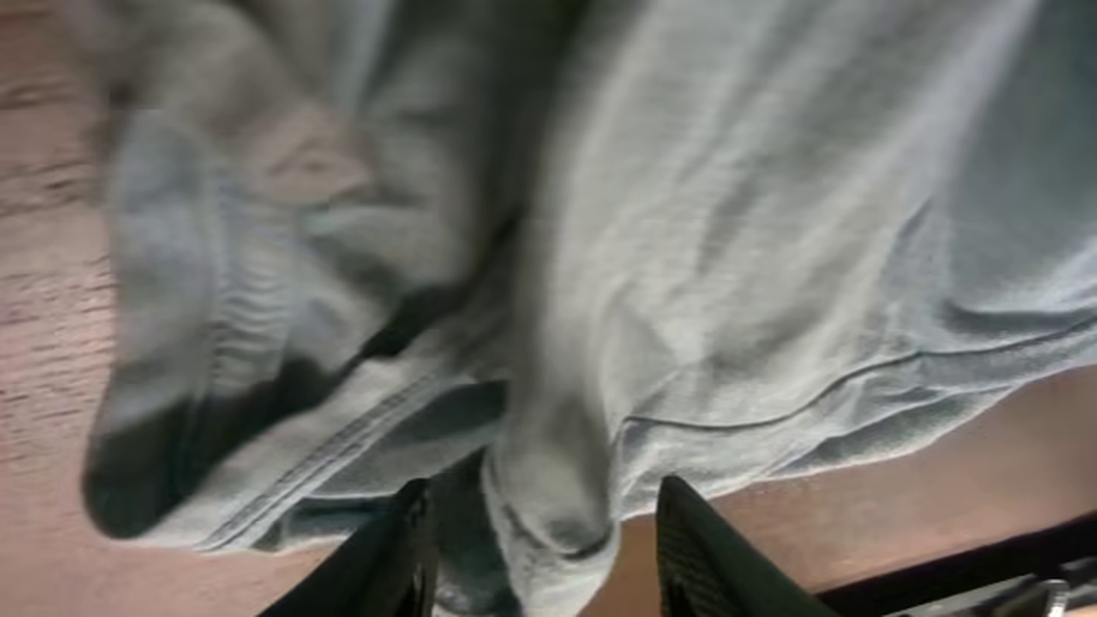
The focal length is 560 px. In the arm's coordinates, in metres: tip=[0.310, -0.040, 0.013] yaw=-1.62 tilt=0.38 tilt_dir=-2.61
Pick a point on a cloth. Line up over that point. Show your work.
Cloth: pixel (710, 216)
Spot straight below the gripper: (530, 437)
Gap right in the picture ≈ 0.032 m
Gap up in the picture ≈ 0.039 m
Picture right, in the arm's axes = (cos(yaw), sin(yaw)) = (cos(-1.62), sin(-1.62)) = (-0.049, -0.999)
Picture up, in the arm's axes = (-sin(yaw), cos(yaw)) = (0.999, -0.049)
Move = gap right × picture right + gap up × picture up = 0.032 × (-0.049, -0.999) + 0.039 × (0.999, -0.049) = (0.037, -0.034) m
New position = tip + move = (0.310, -0.040) + (0.037, -0.034) = (0.347, -0.074) m
Distance to move = √(0.037² + (-0.034)²) = 0.050 m
Lined up before moving (within 0.02 m)? 0.050 ≥ 0.02, so no
